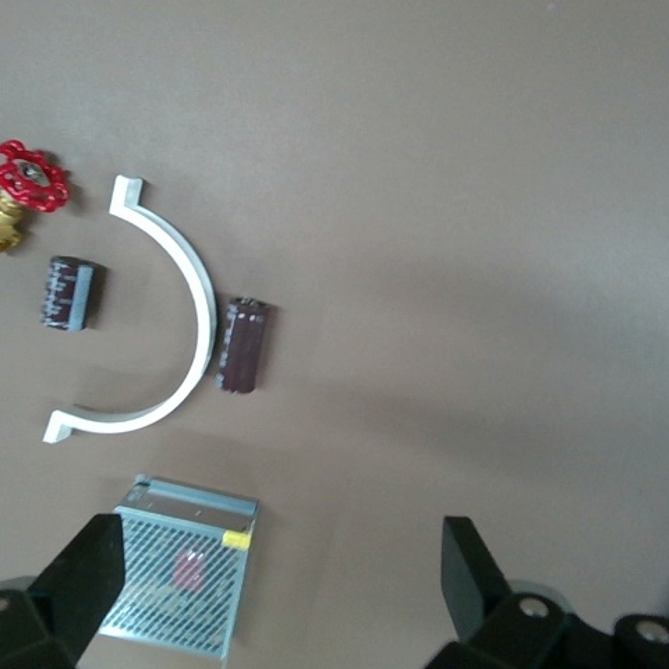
Question: Moving your eyes upward from the bottom of the picture, which do you hit first: the white curved clip or the dark brown electrolytic capacitor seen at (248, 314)?
Answer: The dark brown electrolytic capacitor

Question: If this photo were rotated 90 degrees counterclockwise, would the red valve handle end up nearer the top or bottom?
Answer: Bottom

Question: If you pull the red valve handle toward the centre of the photo, on which side of it are you, left or right?
Answer: Right

Question: Which direction, left or right in the image, do you nudge the white curved clip to move it nearer the dark brown electrolytic capacitor?
Answer: Right

Question: Rotate this image 180 degrees: would the red valve handle then appear higher than the dark brown electrolytic capacitor?
Answer: No

Question: If a zoomed-in crop is centered on the dark brown electrolytic capacitor and I want it on the white curved clip instead, which way do I slide the crop, left or right?
Answer: Left

